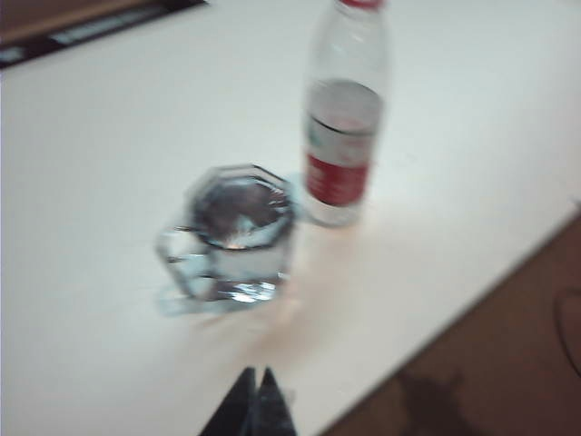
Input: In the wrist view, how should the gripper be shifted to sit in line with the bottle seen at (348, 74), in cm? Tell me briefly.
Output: I'd say 4.3 cm right and 2.6 cm up.
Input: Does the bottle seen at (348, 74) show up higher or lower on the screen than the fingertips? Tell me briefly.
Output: The bottle seen at (348, 74) is higher in the image.
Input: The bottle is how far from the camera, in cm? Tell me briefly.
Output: It's about 29.5 cm away.
